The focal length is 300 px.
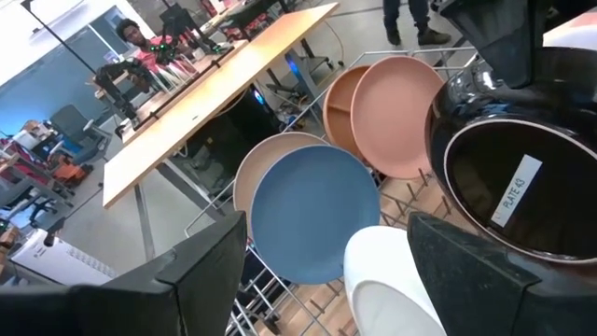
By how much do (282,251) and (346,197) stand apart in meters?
0.122

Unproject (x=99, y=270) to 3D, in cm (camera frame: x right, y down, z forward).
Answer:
(-101.0, 49.6, 149.7)

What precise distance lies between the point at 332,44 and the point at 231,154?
179.2 centimetres

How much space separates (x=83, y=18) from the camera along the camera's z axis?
11.431 ft

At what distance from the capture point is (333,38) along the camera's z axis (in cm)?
334.3

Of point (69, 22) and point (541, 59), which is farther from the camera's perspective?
point (69, 22)

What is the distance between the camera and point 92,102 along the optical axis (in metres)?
4.130

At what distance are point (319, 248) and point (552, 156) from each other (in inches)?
12.03

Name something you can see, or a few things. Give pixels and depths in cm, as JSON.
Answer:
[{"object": "white dish", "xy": [396, 286], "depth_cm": 23.0}]

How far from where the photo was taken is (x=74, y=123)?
13.655 feet

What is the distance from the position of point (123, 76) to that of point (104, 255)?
1.743 m

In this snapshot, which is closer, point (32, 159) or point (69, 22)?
point (69, 22)

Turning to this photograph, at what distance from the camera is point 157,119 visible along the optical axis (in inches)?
85.57

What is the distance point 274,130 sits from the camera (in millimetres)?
2677

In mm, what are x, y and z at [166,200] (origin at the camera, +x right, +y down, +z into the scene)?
(-1359, 295, 3037)

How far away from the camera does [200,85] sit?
2220 mm

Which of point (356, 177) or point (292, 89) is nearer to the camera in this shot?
point (356, 177)

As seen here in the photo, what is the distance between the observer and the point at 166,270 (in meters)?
0.063
